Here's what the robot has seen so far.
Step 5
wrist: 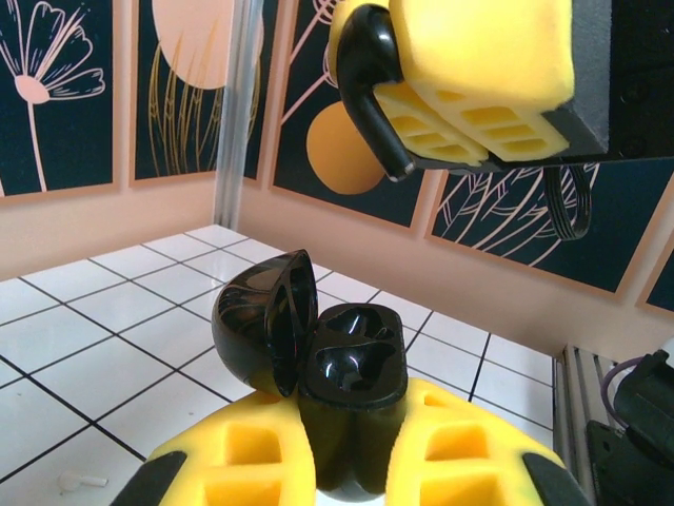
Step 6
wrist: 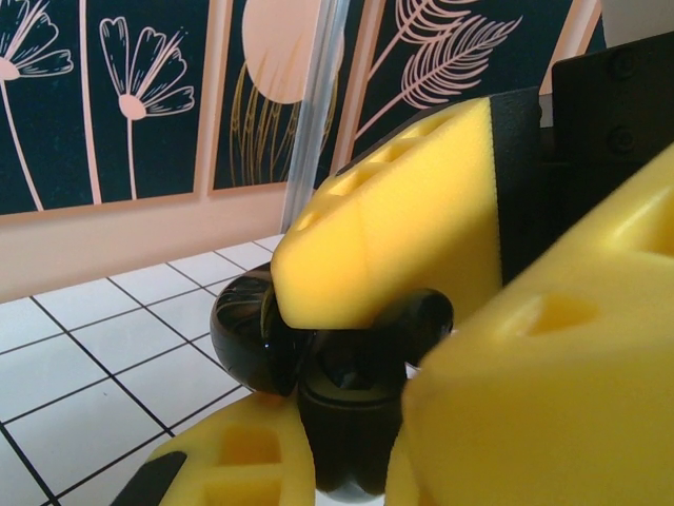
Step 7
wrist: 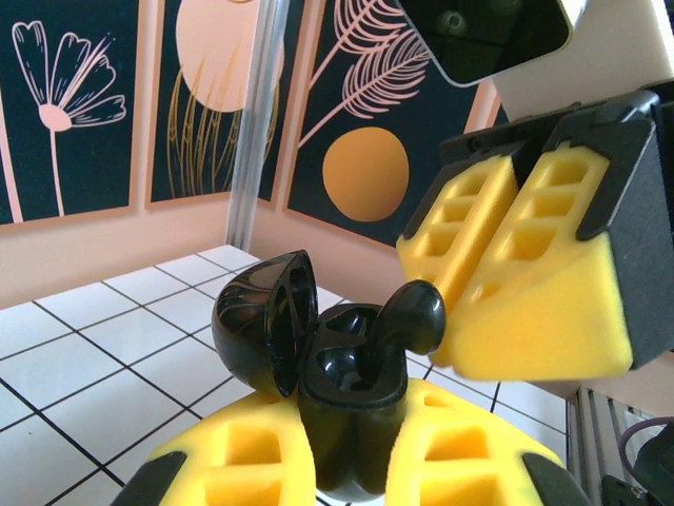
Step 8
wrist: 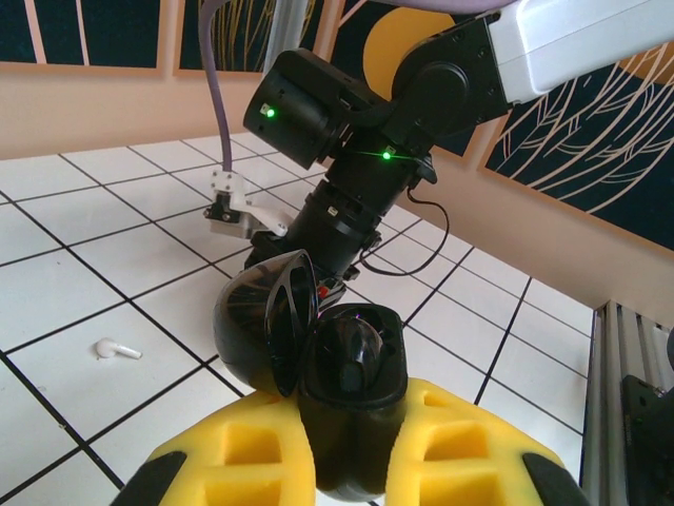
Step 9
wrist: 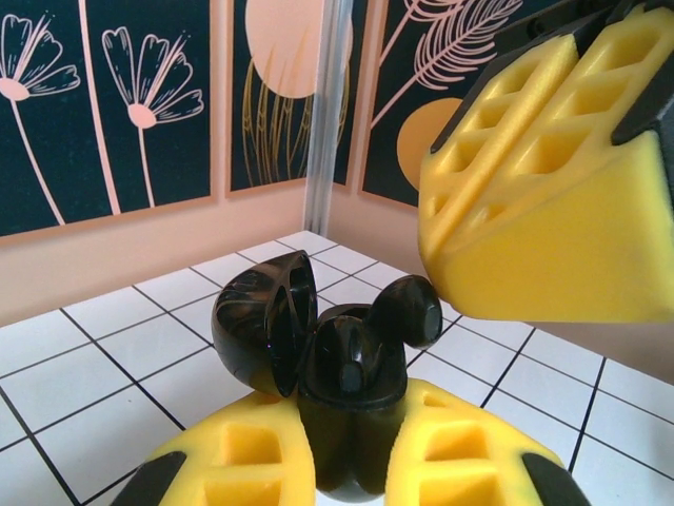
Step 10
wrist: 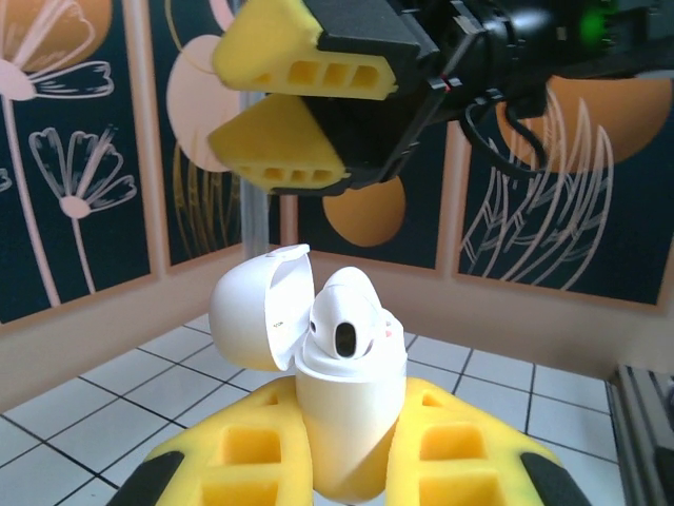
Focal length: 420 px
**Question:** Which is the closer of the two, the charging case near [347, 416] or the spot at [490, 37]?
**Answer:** charging case near [347, 416]

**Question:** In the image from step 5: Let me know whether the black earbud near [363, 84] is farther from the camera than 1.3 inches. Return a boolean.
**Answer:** True

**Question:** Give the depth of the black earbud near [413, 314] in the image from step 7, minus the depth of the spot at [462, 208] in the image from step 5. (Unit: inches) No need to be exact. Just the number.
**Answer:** -26

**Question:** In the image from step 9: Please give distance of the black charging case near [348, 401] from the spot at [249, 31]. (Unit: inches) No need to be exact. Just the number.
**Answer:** 29

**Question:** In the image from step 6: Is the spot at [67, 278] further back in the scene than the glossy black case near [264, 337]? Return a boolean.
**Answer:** True

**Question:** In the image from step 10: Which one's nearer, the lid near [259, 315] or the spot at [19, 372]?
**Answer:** lid near [259, 315]

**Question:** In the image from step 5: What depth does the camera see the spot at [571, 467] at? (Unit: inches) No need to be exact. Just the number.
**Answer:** 17

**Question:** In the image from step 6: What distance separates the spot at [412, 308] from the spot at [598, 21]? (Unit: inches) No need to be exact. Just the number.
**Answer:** 28

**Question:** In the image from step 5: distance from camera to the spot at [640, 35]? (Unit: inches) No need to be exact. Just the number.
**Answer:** 4

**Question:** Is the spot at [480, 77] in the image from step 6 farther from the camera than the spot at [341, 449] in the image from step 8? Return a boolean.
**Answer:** True

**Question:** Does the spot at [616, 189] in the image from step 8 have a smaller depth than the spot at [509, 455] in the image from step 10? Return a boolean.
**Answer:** False

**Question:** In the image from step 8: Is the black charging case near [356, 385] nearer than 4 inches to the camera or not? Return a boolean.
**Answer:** True

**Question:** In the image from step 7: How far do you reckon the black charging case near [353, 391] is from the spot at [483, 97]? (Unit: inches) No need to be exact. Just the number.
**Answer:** 28

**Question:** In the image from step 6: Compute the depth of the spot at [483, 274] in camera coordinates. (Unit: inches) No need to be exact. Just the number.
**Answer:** 4

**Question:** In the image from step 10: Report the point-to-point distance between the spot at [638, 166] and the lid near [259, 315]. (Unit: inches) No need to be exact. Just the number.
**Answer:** 29

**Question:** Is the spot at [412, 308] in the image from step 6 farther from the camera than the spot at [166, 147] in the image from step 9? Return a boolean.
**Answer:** False

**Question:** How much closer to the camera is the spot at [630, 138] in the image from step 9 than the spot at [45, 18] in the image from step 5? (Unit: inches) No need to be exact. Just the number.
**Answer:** 18

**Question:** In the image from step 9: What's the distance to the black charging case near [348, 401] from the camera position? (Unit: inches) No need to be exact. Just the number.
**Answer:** 3

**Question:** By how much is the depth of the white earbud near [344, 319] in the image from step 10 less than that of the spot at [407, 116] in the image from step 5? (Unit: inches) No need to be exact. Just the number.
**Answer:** 1

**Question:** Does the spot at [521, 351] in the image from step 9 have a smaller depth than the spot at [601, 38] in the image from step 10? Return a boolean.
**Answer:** False

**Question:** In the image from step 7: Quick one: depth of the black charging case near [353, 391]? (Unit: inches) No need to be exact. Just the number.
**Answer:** 3

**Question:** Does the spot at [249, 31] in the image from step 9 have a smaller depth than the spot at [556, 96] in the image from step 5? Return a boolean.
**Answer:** False

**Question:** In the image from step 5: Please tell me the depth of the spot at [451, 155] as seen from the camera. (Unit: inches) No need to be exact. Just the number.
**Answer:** 5

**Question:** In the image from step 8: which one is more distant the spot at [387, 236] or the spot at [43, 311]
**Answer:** spot at [387, 236]

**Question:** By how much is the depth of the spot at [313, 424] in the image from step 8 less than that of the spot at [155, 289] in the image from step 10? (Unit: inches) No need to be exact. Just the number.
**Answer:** 26

